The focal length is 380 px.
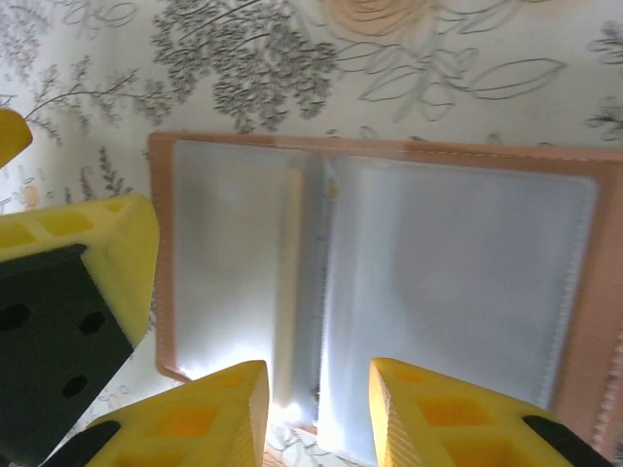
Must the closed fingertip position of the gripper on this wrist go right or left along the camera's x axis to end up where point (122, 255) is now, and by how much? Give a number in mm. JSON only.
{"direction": "left", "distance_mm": 48}

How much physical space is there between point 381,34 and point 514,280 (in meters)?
0.077

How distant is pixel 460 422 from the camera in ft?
0.236

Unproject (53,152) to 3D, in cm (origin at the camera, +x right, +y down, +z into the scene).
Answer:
(-13.3, -4.1, 19.2)

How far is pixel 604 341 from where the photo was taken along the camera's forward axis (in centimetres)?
9.2

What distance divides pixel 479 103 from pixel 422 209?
3.1cm

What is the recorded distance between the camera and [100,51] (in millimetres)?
163

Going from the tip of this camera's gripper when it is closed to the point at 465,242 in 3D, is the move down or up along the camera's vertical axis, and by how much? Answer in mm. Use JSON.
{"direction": "up", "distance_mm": 33}

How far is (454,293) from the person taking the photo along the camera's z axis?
0.108 meters

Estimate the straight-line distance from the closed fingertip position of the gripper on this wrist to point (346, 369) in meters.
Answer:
0.039

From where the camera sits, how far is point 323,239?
0.411 ft

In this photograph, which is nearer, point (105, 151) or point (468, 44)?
point (468, 44)

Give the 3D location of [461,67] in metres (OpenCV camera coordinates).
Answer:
(0.038, -0.043, 0.098)

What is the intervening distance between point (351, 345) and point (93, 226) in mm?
84

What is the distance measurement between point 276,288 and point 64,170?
13.4 centimetres

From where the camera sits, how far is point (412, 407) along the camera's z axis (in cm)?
6.7

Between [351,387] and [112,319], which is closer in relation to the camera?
[112,319]

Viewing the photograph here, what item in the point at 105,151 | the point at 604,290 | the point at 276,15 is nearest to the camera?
the point at 604,290

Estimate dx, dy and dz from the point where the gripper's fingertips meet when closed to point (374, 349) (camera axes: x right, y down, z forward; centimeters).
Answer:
(1.8, 0.2, 3.0)

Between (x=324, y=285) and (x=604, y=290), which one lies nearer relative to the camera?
(x=604, y=290)

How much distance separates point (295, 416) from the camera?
0.467 feet

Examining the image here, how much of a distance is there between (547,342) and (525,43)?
7.6 cm

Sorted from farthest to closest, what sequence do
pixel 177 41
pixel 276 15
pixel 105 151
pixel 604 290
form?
pixel 105 151 → pixel 177 41 → pixel 276 15 → pixel 604 290

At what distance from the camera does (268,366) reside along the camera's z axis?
145mm

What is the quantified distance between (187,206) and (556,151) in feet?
0.414

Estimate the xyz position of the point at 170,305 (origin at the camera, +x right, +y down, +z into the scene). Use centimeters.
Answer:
(-6.3, 3.2, 16.6)

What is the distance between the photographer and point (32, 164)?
203 mm
